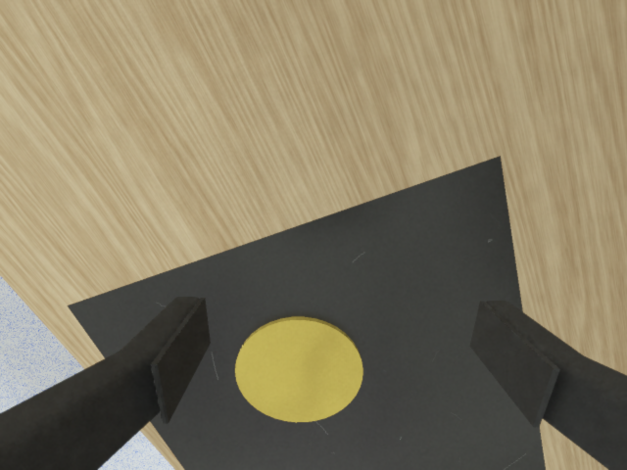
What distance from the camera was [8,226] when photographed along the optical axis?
0.605ft

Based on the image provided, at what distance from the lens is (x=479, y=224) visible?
0.605 feet

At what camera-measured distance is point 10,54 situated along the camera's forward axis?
154 mm

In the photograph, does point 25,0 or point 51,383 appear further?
point 51,383

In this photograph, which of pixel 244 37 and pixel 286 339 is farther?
pixel 286 339

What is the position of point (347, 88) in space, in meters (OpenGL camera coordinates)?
(0.020, 0.085, -0.160)

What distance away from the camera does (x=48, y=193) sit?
17.8 centimetres

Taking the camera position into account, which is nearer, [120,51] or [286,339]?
[120,51]

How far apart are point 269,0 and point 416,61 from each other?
8.7cm

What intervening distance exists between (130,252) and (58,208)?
0.05 metres

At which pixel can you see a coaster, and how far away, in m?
(299,369), 0.215 m

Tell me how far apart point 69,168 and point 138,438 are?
1.80 metres

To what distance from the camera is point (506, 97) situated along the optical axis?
16.2cm

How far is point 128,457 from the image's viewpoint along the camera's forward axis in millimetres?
1448

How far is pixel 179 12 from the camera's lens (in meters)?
0.15

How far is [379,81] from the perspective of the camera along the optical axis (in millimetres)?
159

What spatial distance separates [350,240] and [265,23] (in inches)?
5.32

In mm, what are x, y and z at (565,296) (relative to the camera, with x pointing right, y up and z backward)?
(185, -45, -202)
